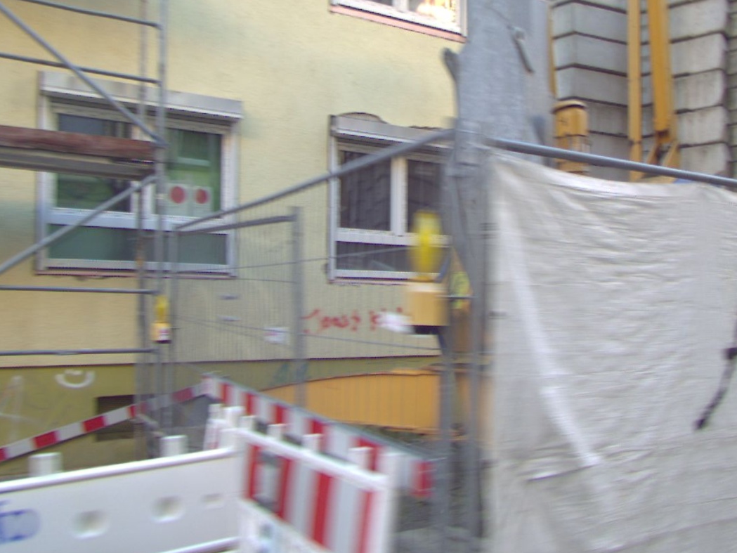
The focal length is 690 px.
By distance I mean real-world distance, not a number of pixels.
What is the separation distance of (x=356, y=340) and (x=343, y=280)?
631mm

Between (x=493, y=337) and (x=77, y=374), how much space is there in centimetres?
494

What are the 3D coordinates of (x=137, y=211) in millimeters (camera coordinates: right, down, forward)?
(-2033, -550, 6052)

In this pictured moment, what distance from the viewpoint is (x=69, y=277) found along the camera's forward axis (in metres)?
5.97

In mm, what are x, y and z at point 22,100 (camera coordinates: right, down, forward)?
(-2897, -1411, 5775)

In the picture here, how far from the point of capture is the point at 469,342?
2.05 meters

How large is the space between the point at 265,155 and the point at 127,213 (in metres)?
1.44

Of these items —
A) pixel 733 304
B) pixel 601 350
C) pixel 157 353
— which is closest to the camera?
pixel 601 350

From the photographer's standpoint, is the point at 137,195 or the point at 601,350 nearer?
the point at 601,350

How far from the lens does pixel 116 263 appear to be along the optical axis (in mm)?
6169

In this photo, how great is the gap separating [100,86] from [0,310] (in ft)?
6.59

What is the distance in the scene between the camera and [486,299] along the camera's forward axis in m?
1.97

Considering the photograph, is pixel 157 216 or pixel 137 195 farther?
pixel 137 195

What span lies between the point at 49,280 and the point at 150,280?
120 cm

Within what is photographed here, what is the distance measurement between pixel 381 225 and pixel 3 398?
3.94 metres

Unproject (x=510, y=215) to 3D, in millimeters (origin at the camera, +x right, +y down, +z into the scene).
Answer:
(419, -173, 2055)

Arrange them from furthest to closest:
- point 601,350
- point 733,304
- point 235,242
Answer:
1. point 235,242
2. point 733,304
3. point 601,350

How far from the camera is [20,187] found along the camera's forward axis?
227 inches

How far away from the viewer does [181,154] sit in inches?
267

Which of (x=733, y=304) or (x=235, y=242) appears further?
(x=235, y=242)

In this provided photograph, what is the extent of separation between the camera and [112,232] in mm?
6211

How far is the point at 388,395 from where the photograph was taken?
5422 millimetres

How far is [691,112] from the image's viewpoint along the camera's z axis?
5639 mm
